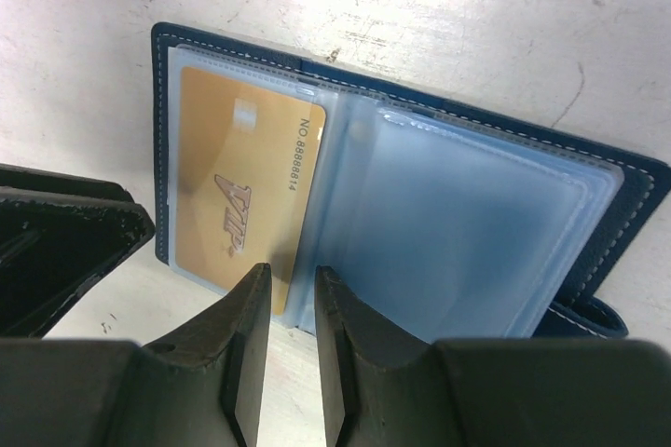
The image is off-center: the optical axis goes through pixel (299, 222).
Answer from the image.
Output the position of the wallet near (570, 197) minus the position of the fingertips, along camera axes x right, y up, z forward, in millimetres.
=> (68, 24, -53)
